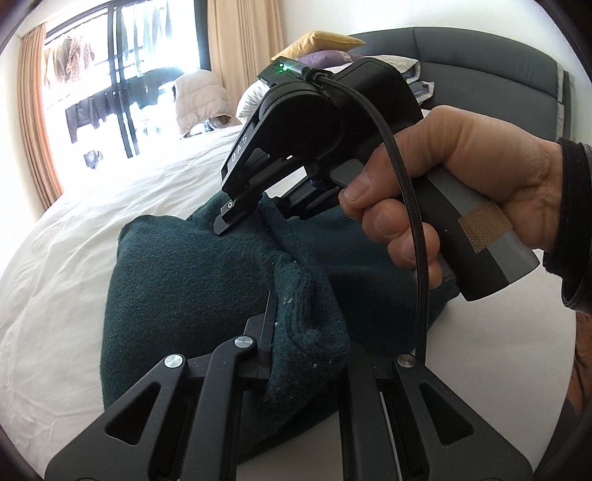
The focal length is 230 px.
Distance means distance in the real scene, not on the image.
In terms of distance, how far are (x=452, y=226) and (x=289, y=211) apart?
0.107 m

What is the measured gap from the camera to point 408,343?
0.489 ft

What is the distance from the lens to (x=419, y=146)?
0.287 feet

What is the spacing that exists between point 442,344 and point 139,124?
10.111 ft

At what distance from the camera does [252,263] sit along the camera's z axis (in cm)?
13.9

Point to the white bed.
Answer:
(93, 229)

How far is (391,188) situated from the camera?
9.9 cm

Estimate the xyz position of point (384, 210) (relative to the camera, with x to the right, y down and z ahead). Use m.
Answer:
(0.046, -0.014, 0.103)

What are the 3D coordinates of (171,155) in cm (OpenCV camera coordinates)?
(-58.6, -41.5, 96.9)

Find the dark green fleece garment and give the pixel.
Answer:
(178, 281)

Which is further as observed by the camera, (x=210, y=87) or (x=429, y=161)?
(x=210, y=87)

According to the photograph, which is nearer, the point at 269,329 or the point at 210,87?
the point at 269,329

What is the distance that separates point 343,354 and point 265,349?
0.094 feet

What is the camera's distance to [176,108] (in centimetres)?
172.9

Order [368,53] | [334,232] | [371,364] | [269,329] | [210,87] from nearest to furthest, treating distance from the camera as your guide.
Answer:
[371,364], [269,329], [334,232], [368,53], [210,87]

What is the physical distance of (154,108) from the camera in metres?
2.087

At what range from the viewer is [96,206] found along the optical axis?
54.7 centimetres

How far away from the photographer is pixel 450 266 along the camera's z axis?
9.5 centimetres

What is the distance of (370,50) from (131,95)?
2560mm
